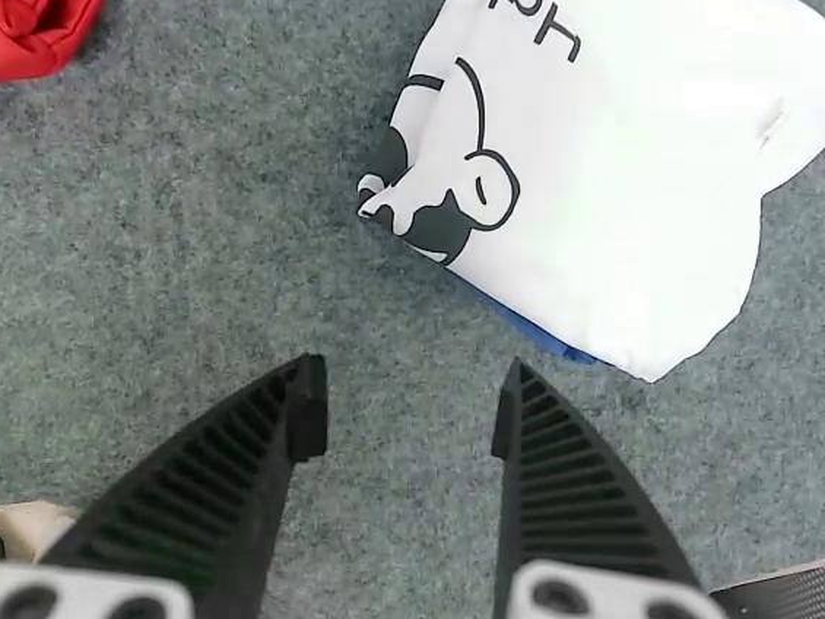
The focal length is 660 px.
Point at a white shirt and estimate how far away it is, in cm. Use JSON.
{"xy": [621, 167], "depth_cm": 23.5}
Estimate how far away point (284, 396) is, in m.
0.120
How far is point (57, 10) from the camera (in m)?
0.221
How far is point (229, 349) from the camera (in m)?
0.261
